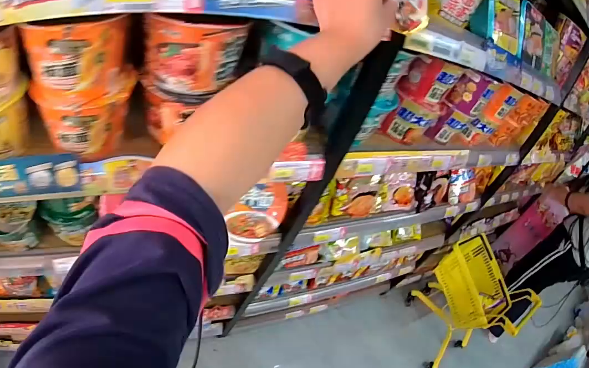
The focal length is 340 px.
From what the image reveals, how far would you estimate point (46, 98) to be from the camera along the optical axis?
321mm

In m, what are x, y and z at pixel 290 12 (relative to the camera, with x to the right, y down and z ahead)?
(0.005, -0.186, 0.343)

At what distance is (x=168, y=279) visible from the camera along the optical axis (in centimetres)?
17.8

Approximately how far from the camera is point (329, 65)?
0.29 meters

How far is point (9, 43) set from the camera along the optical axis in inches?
10.39

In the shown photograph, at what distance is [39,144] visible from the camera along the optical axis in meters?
0.41

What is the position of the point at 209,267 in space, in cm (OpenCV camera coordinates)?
(-5.6, 5.7, 22.3)

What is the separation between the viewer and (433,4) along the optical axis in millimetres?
507

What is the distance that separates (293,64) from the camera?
0.27 m

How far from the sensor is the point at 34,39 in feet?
0.85

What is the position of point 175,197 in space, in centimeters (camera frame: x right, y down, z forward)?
(-7.4, 0.9, 20.4)

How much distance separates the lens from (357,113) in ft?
1.71

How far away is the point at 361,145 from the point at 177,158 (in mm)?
477

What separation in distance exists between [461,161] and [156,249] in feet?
2.77

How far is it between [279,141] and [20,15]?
0.27m
